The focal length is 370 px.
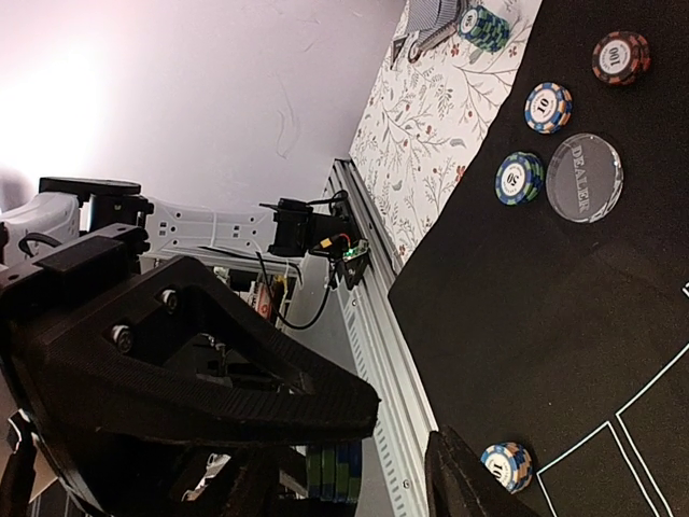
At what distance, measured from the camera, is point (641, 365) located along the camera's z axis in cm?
15.1

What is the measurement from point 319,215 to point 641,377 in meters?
0.486

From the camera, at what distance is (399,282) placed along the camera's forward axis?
399mm

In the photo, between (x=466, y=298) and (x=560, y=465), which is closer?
(x=560, y=465)

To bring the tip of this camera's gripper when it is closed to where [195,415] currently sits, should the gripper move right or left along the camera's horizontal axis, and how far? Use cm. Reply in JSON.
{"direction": "left", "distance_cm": 3.2}

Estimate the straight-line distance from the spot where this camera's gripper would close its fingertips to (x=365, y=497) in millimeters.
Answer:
419

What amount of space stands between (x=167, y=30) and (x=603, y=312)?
729 millimetres

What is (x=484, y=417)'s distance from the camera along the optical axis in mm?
261

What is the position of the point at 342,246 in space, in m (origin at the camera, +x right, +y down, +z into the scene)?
(-0.005, -0.017, 0.579)

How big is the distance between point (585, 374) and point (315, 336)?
0.571m

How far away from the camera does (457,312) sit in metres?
0.315

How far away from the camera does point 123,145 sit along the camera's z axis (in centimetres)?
63.7

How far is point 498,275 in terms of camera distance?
0.275 m

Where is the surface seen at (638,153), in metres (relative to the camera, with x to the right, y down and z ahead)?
(0.176, -0.062, 0.166)

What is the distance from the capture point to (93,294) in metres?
0.085

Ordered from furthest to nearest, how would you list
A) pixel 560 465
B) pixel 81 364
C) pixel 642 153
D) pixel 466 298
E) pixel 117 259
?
pixel 466 298, pixel 560 465, pixel 642 153, pixel 117 259, pixel 81 364

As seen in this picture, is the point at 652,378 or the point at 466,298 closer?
the point at 652,378

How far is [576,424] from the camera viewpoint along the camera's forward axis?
0.183 meters

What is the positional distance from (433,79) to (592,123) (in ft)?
0.854

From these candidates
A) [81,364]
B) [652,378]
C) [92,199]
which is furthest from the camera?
[92,199]

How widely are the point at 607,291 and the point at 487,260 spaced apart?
116 mm

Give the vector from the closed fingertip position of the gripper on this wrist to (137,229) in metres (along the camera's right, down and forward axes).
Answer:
(-0.072, -0.061, 0.016)

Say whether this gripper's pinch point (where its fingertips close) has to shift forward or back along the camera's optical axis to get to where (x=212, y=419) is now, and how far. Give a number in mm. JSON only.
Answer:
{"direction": "back", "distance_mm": 28}

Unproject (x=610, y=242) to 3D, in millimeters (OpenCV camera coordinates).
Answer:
(161, -8, 184)

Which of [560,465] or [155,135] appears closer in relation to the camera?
[560,465]

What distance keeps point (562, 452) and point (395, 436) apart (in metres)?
0.226

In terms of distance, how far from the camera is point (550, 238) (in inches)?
9.08
